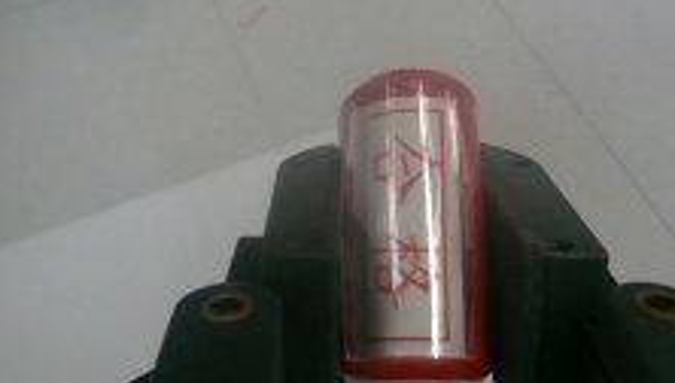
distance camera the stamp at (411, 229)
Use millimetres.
88mm
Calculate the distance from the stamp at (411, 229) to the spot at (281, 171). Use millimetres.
22mm
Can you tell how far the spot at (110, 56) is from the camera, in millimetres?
225mm
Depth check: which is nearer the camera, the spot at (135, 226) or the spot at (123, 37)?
the spot at (135, 226)
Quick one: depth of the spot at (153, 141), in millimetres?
207mm
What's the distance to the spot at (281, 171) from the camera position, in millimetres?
99mm
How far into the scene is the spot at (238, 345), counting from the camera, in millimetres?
65mm
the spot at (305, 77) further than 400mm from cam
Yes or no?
no
